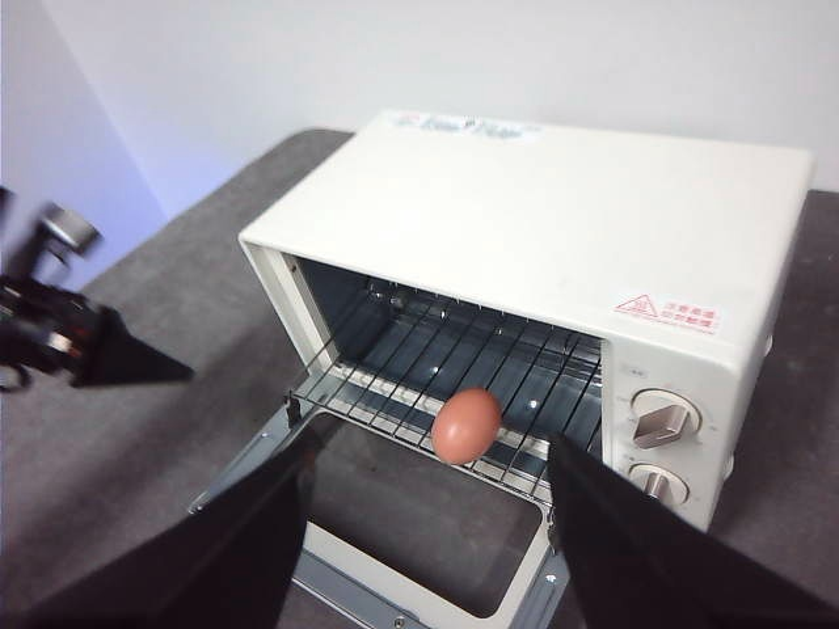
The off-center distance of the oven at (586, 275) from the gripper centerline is 9.1 centimeters right.
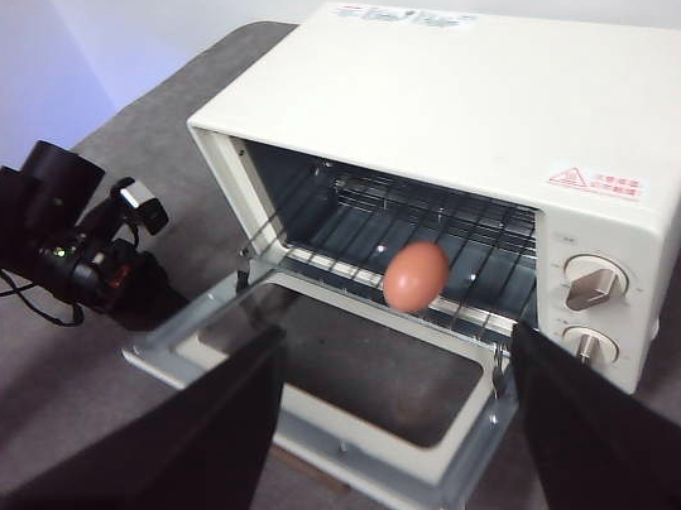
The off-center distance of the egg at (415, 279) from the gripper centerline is 1.2 centimeters right.
